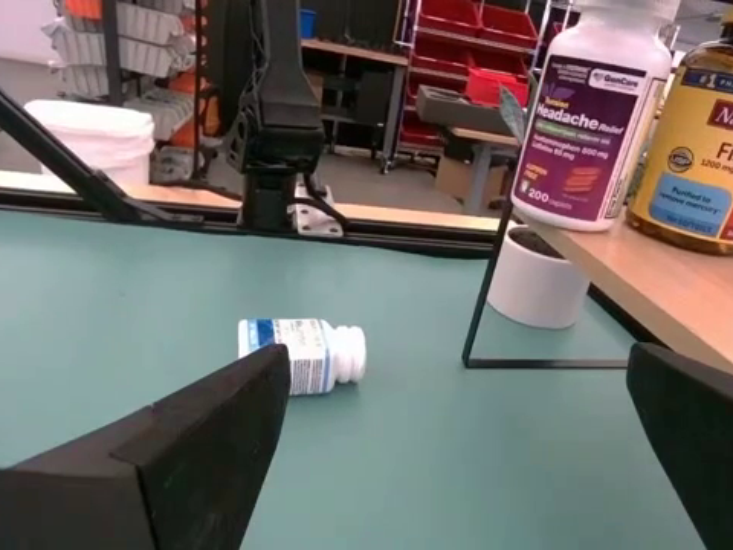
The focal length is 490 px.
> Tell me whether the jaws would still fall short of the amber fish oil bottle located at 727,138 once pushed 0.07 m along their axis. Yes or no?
yes
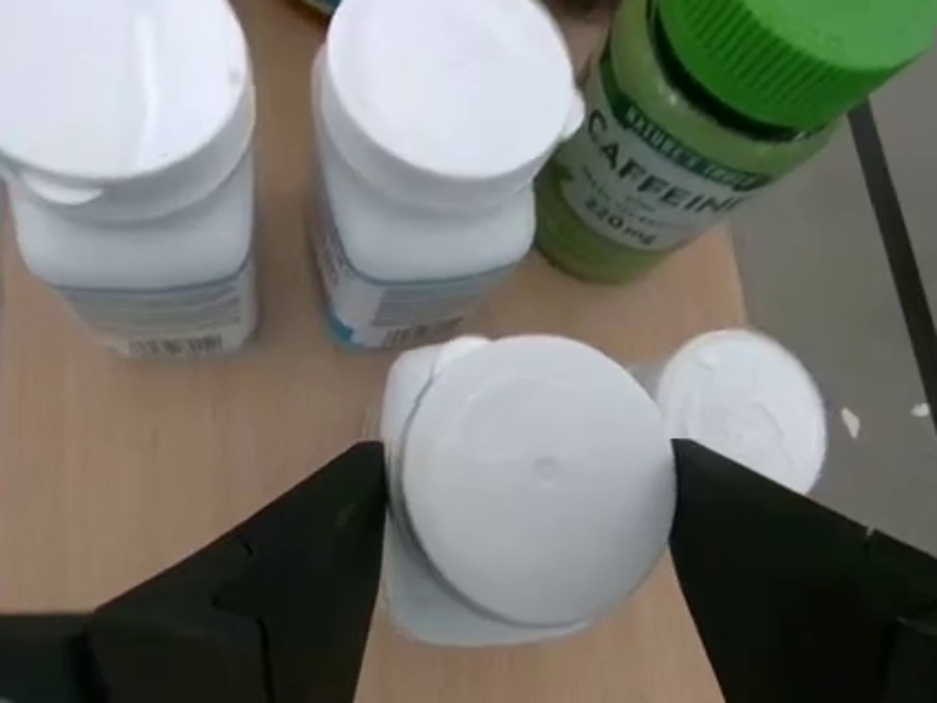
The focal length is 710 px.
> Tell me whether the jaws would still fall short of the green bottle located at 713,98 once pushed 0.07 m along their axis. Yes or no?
no
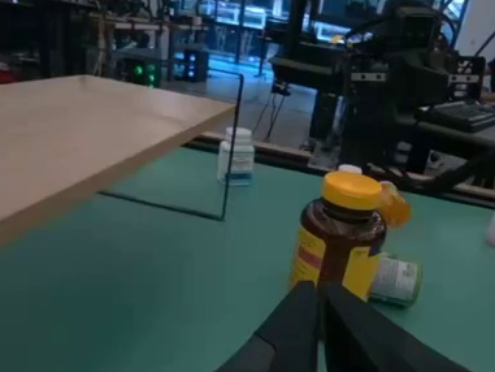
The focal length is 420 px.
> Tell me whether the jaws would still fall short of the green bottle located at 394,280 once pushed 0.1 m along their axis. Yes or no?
yes
